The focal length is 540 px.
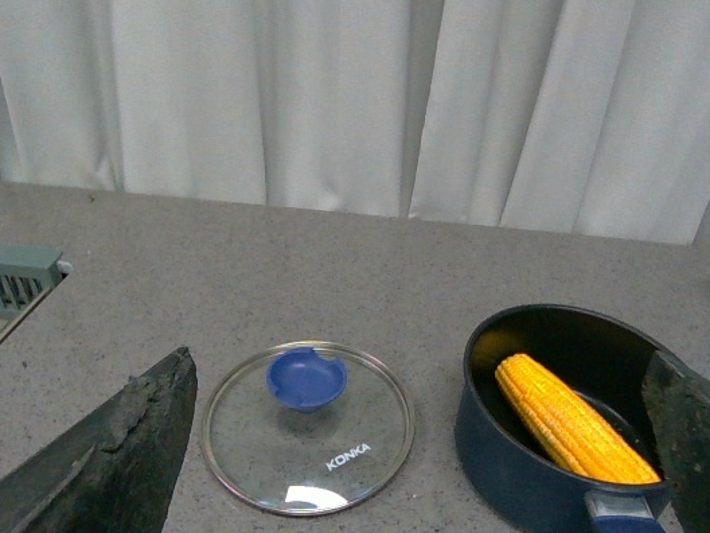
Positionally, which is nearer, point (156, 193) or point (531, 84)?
point (531, 84)

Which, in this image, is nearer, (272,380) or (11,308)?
(272,380)

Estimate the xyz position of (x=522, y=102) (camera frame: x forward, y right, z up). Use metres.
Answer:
(0.647, 0.203, 0.198)

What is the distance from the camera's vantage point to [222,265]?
0.622 m

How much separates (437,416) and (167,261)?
0.361m

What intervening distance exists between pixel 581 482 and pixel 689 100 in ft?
1.690

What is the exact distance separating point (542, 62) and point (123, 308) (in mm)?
537

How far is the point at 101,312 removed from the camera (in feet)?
1.790

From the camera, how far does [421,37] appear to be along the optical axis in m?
0.621

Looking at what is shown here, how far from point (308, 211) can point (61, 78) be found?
354 mm

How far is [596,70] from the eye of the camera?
1.963 ft

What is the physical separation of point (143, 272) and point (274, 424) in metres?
0.273

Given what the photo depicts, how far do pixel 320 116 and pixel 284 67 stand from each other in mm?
72

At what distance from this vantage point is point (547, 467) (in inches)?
12.43

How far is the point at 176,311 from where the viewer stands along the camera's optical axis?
55.1cm

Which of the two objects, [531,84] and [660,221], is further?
[660,221]

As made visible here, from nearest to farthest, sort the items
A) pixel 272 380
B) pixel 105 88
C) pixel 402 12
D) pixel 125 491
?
pixel 125 491 < pixel 272 380 < pixel 402 12 < pixel 105 88

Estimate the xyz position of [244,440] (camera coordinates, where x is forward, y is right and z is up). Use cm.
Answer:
(41.8, -8.6, -13.5)

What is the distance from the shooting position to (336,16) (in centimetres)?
61.0

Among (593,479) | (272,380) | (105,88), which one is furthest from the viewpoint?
(105,88)

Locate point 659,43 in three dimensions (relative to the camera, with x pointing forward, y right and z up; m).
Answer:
(0.593, 0.343, 0.251)

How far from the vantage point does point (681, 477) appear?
0.087 metres

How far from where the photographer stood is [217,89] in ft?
2.198
